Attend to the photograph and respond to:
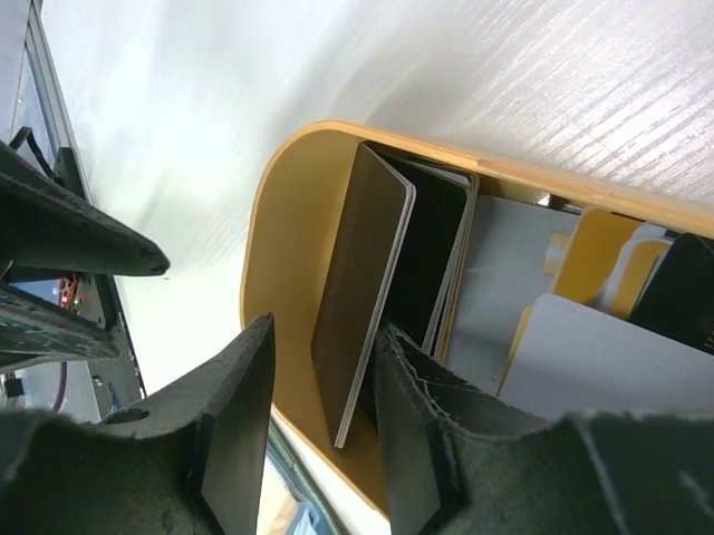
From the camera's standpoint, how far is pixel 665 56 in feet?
0.389

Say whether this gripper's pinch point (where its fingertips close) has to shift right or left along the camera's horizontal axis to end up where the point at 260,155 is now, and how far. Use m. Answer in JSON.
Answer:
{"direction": "left", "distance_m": 0.037}

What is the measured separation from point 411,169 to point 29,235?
0.434 feet

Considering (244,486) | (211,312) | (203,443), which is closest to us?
(203,443)

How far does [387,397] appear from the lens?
107mm

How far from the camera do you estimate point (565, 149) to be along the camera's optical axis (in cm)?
13.6

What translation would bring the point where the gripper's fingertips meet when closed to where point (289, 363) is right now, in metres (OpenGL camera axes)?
(-0.015, -0.020, -0.035)

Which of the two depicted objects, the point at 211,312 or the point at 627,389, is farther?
the point at 211,312

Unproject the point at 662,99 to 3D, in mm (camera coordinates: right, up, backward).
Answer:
(73, 40, -120)

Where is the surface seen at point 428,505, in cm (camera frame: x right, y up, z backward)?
(1.0, -3.2, -6.6)

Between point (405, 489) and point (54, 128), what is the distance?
1.827 feet

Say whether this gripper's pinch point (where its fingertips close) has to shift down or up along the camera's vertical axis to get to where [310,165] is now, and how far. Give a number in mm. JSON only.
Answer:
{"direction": "up", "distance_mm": 52}

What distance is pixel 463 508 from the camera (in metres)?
0.058

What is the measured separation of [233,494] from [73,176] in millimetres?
464

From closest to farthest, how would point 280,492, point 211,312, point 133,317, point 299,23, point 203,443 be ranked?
1. point 203,443
2. point 299,23
3. point 280,492
4. point 211,312
5. point 133,317

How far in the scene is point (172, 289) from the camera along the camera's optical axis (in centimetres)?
32.2

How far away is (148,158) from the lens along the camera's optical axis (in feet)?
1.090

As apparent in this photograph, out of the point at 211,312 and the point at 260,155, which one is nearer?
the point at 260,155

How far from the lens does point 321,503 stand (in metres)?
0.222

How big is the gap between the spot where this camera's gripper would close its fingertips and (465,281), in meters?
0.045

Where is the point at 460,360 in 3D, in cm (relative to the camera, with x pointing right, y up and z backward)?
(3.0, -2.7, -14.3)

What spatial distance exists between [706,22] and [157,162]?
301mm

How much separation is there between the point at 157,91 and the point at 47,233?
0.628 feet

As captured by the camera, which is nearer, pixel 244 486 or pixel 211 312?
pixel 244 486

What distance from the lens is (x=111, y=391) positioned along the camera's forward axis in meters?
0.419

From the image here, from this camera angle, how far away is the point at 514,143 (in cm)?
14.6

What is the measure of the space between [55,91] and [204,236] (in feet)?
1.139
